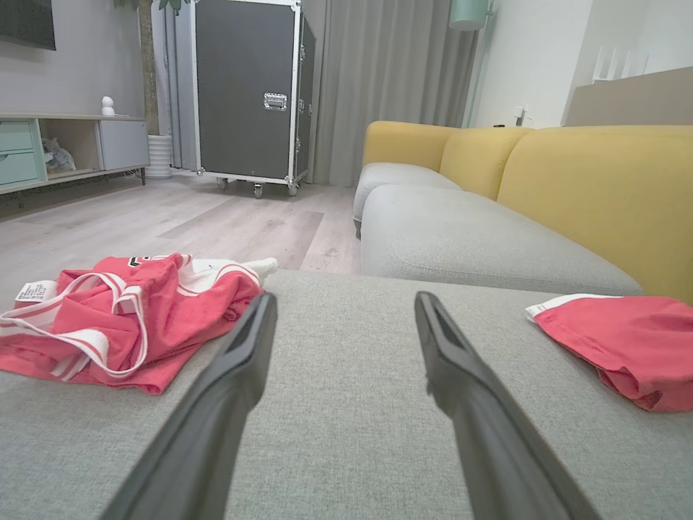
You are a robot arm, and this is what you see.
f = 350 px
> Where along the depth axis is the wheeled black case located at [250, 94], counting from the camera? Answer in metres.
Approx. 2.518 m.
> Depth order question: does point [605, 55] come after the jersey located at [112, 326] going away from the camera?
Yes.
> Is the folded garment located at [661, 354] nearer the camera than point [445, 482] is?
No.
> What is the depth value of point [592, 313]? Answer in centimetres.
Approx. 35.8 cm.
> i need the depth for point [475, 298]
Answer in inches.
Approx. 18.2 in.
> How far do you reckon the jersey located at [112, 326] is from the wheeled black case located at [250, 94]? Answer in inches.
Approx. 102.6 in.
